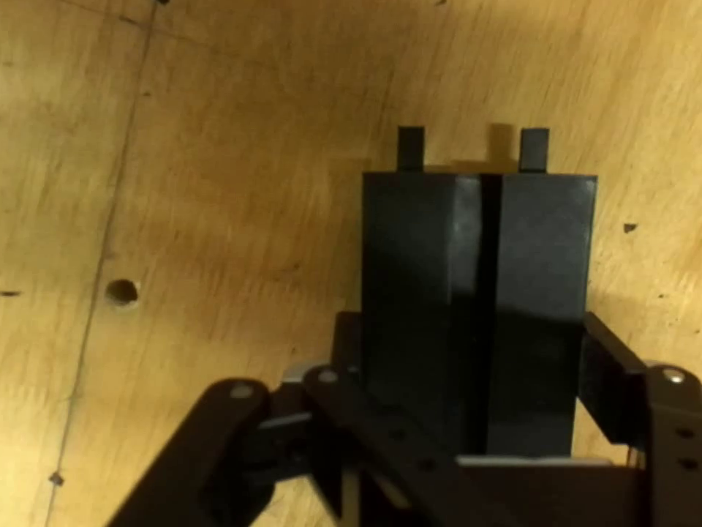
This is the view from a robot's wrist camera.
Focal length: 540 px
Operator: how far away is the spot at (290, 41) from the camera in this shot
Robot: Estimated at 16.0 centimetres.
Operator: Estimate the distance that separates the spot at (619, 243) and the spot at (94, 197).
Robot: 17.0 centimetres
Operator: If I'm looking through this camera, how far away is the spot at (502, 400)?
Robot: Maybe 15.4 centimetres.
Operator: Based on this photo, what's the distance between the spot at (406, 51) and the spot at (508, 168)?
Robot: Roughly 4.9 centimetres in a straight line.
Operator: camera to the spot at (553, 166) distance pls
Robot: That's 17.2 centimetres.
